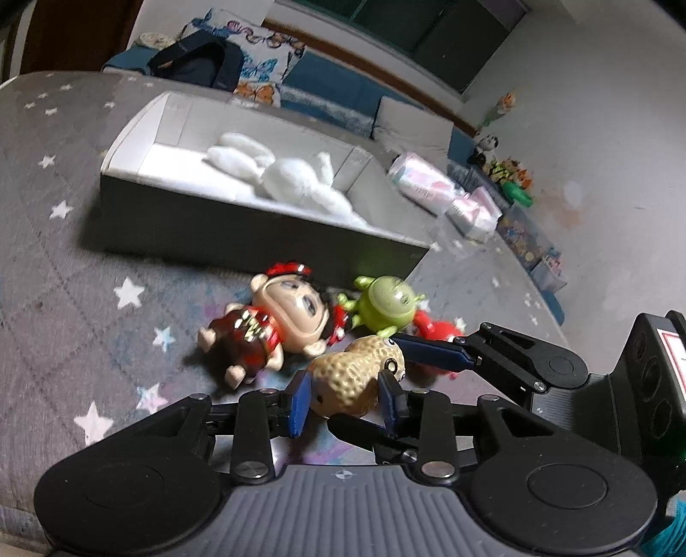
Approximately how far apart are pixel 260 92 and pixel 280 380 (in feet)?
5.12

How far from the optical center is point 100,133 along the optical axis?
26.7 centimetres

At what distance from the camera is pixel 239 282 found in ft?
0.81

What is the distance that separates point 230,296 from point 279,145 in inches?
8.55

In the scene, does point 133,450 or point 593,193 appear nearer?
point 133,450

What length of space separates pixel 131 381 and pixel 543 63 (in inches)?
125.34

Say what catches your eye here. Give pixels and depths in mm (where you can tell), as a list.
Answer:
- red toy [442,335]
- tan peanut toy [358,375]
- white plush rabbit [291,175]: 297 mm
- grey box [240,231]: 218 mm
- green alien toy [386,304]: 255 mm

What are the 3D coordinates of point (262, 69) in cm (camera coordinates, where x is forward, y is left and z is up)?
(123.5, 40.4, 117.4)

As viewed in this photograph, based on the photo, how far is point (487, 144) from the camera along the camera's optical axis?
217.2 cm

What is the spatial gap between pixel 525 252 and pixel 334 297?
1.87 metres

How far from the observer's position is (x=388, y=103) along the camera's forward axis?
1734 mm

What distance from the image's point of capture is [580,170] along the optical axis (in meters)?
1.65

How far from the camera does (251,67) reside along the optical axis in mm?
1204

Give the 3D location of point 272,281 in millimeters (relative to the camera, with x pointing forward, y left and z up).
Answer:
(211, 47, 18)

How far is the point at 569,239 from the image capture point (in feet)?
5.78

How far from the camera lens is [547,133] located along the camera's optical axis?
5.990 feet

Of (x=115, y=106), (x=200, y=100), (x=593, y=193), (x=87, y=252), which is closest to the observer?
(x=87, y=252)

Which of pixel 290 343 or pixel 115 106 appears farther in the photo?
pixel 115 106
